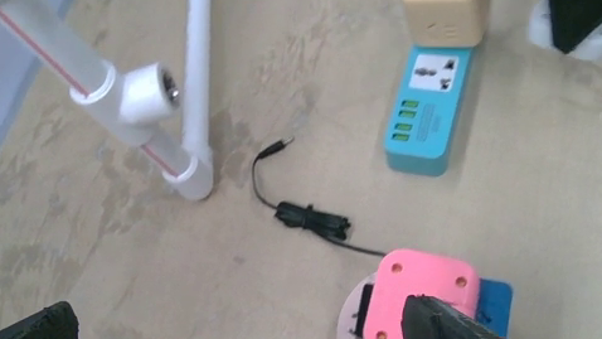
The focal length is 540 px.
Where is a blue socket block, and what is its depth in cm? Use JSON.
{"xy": [425, 115], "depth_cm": 43.0}
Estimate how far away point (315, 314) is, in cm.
42.6
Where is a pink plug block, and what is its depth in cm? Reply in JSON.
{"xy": [417, 272], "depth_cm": 30.6}
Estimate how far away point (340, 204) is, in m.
0.456
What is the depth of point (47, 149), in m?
0.587
